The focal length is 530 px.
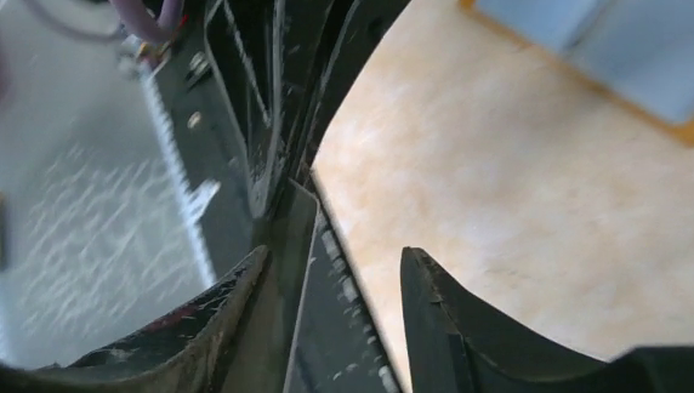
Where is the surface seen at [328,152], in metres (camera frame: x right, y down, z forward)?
(-0.013, -0.032, 0.380)

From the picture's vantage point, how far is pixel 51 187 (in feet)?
1.953

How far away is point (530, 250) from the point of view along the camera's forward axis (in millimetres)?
293

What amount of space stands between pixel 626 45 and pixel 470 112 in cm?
9.1

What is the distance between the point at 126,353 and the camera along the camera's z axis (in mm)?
76

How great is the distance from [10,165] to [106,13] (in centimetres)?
24.6

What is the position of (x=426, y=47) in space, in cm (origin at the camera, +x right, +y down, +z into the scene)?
(5.2, -9.7, 33.9)

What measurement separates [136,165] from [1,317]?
306 mm

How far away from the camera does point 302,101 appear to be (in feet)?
0.577

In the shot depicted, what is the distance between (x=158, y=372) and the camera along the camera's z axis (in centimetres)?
6.4

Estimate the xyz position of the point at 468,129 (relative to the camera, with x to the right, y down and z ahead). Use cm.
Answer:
(7.4, -4.1, 31.8)

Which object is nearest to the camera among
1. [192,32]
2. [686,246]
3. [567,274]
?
[686,246]

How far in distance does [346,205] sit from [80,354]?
35.1 cm

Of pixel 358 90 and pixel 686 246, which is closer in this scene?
pixel 686 246

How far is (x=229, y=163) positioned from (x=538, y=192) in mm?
247

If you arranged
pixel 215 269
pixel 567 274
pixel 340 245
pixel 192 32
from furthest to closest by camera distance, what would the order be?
pixel 192 32
pixel 215 269
pixel 340 245
pixel 567 274

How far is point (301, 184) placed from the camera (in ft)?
0.628

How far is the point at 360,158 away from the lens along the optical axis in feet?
1.191

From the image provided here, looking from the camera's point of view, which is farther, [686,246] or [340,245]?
[340,245]

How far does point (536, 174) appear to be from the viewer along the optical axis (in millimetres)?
293

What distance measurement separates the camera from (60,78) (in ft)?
1.984

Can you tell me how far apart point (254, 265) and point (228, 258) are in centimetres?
30.9

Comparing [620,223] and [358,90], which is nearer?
[620,223]
